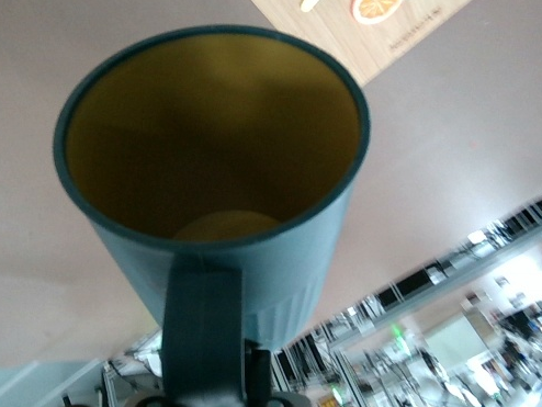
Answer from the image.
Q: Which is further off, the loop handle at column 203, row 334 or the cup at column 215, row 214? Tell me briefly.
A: Farther: the cup
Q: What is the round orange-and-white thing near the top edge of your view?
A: It looks like a slice of orange, either real or a toy.
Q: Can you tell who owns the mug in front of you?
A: No, I can't tell from the photo who owns it.
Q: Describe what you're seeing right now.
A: I'm looking down at a blue-green mug with a yellowish inside and a dark handle, above a plain pale surface with part of a wooden board at the top and a cluttered, brightly lit room at the lower right.
